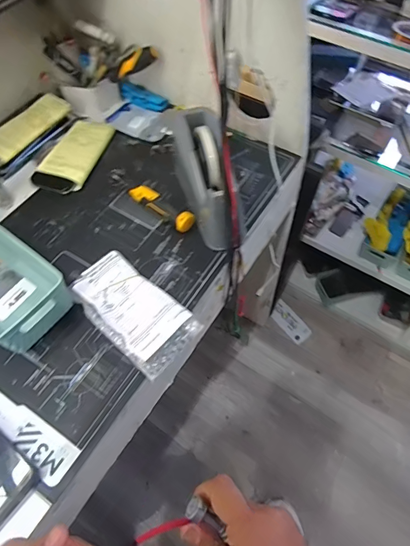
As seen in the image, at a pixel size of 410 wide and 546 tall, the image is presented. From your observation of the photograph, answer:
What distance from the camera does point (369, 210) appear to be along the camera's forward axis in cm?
117.6

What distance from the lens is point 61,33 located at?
24.98 inches

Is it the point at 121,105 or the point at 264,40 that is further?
the point at 121,105

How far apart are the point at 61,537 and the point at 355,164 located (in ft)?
4.057

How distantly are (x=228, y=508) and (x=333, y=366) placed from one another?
1.024 metres

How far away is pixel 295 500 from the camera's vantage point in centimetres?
107.8

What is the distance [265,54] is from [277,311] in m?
0.918

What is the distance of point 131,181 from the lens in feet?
2.076

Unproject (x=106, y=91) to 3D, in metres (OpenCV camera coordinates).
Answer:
(-0.181, -0.332, 0.699)

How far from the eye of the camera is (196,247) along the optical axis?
22.52 inches

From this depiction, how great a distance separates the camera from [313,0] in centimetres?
75.7

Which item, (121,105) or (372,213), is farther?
(372,213)

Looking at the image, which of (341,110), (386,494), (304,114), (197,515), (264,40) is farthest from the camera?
(386,494)

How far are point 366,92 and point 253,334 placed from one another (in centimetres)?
78.7

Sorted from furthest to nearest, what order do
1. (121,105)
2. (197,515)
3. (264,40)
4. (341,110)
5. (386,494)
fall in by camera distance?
(386,494) → (341,110) → (121,105) → (264,40) → (197,515)

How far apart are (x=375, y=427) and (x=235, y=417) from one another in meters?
0.427

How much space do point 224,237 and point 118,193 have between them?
0.205 metres

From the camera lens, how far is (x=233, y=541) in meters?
0.295

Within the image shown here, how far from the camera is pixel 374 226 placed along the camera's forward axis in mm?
1032

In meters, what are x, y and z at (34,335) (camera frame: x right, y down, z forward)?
(-0.209, 0.077, 0.488)

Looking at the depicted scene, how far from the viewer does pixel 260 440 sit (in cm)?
114.0

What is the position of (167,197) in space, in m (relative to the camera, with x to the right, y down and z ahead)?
(-0.060, -0.122, 0.620)

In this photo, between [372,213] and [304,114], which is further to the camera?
[372,213]
